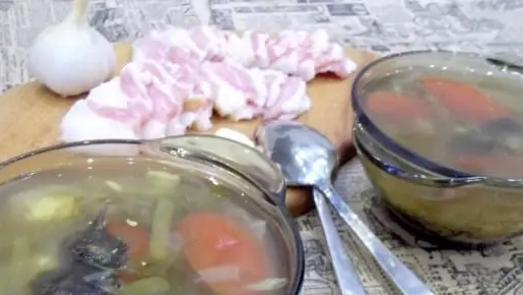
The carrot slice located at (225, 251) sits seventeen inches from the camera.
